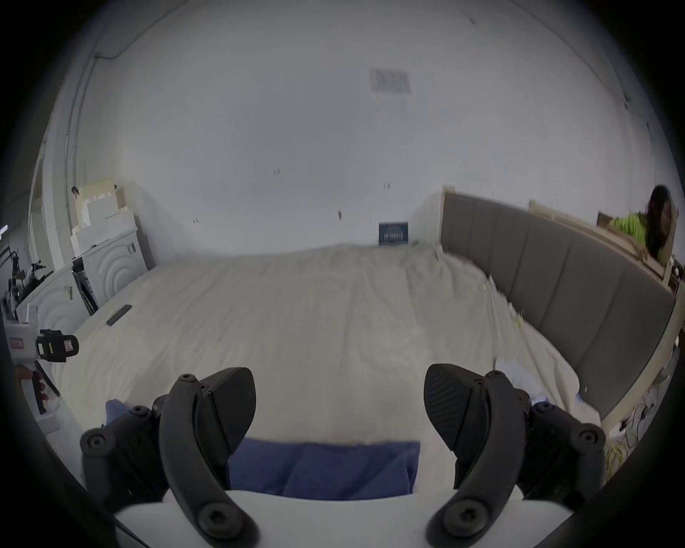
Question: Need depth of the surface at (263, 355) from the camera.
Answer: Estimated at 452 mm.

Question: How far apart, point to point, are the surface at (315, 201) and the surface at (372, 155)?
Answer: About 415 mm, straight-line.

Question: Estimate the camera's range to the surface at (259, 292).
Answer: The camera is 719 mm from the surface at (259, 292).

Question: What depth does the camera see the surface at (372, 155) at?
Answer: About 991 mm.

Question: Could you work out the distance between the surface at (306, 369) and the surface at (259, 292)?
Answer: ~407 mm

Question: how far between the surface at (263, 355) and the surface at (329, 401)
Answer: About 206 mm.

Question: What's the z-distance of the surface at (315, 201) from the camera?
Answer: Estimated at 1104 mm.

